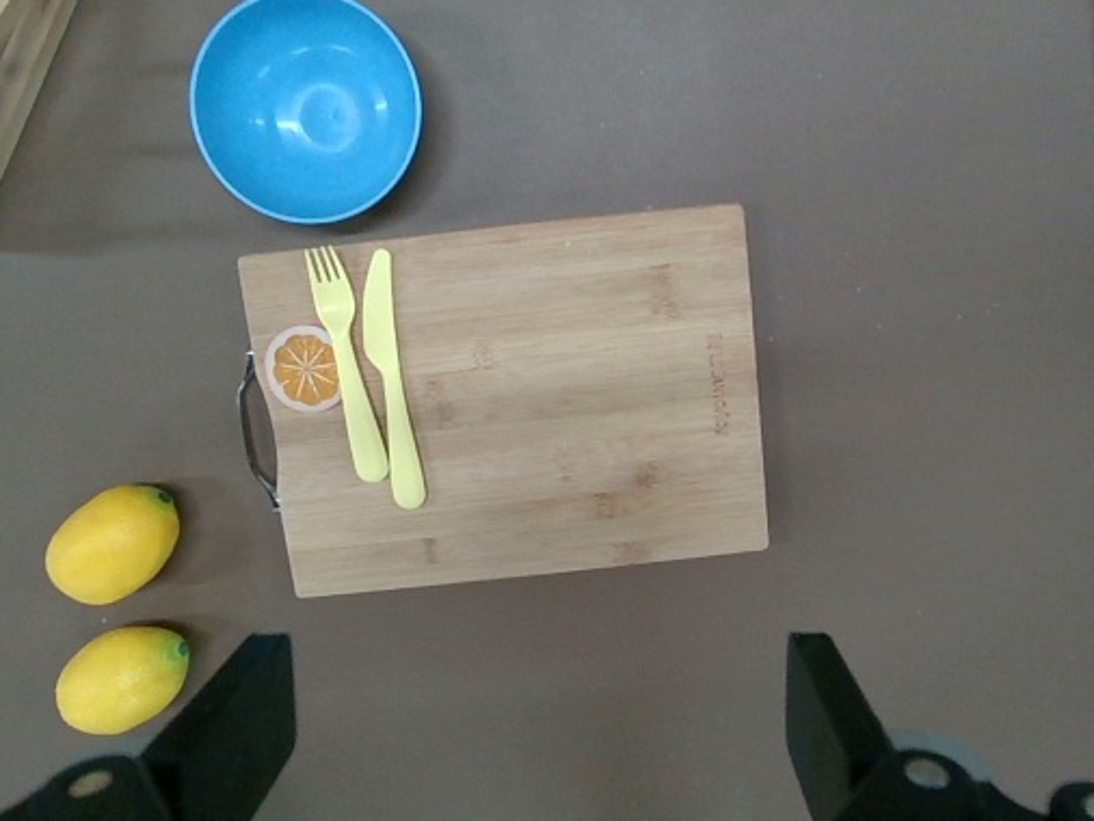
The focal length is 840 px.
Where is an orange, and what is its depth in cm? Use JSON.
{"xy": [301, 368], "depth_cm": 54.6}
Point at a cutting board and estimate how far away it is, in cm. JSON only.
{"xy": [580, 353], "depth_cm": 55.3}
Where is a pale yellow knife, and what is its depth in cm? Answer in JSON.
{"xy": [379, 299], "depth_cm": 54.1}
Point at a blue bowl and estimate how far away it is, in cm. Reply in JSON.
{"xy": [301, 87], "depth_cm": 52.3}
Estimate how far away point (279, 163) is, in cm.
52.2
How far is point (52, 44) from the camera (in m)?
0.52
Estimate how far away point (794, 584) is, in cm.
59.4
